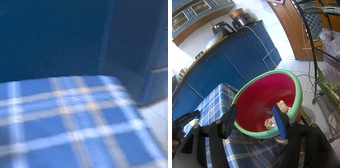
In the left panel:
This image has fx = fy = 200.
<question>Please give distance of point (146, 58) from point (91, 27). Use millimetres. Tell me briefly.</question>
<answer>The distance separating point (146, 58) and point (91, 27) is roughly 400 mm.</answer>
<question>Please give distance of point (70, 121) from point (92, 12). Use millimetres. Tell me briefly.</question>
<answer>The distance separating point (70, 121) and point (92, 12) is roughly 467 mm.</answer>
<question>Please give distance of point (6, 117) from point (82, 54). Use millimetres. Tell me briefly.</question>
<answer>The distance separating point (6, 117) and point (82, 54) is roughly 478 mm.</answer>
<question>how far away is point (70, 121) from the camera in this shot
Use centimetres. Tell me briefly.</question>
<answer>Point (70, 121) appears at a camera distance of 24.3 cm.</answer>
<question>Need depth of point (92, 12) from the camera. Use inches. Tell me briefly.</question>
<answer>Point (92, 12) appears at a camera distance of 24.2 in.</answer>
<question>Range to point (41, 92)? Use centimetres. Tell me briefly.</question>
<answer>In camera coordinates, point (41, 92) has a depth of 29.2 cm.</answer>
